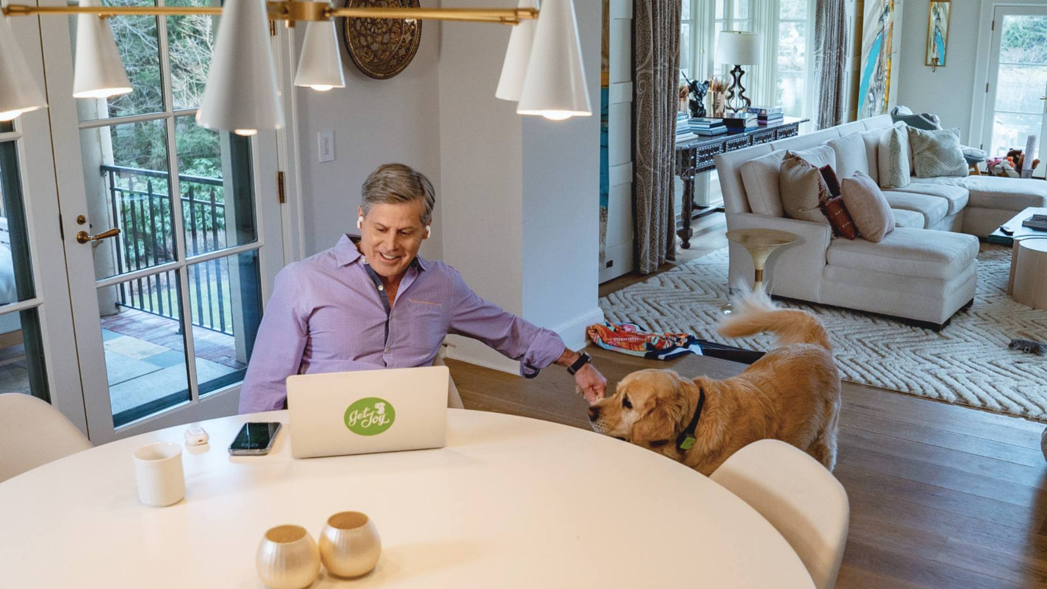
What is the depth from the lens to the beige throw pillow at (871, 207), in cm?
510.2
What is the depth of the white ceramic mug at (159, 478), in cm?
159.8
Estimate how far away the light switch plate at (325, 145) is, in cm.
363.9
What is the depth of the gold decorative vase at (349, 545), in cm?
137.5
